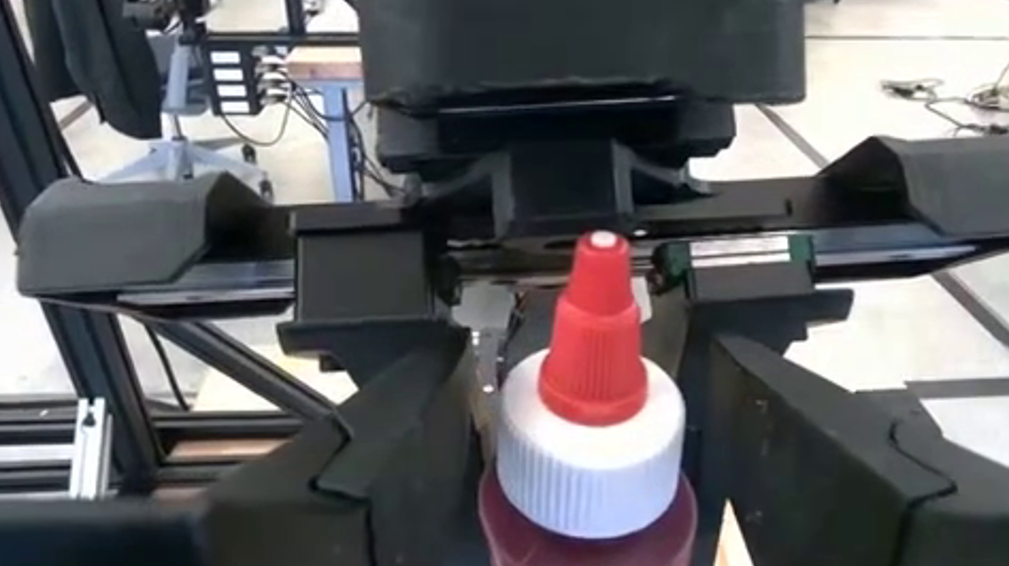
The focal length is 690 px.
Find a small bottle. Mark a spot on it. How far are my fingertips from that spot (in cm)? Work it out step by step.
Where the fingertips would meet: at (596, 359), depth ≈ 10.9 cm
Small bottle: at (586, 494), depth ≈ 9.0 cm
Forward = object depth − fingertip depth = 9.0 − 10.9 = -1.9 cm
Right of the fingertips ≈ -0.3 cm
Down from the fingertips ≈ 1.4 cm
Straight-line distance = √(forward² + right² + down²) = √((-1.9)² + (-0.3)² + 1.4²) = 2.4 cm
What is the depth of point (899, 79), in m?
4.21
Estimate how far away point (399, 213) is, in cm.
12.1
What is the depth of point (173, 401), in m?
0.71
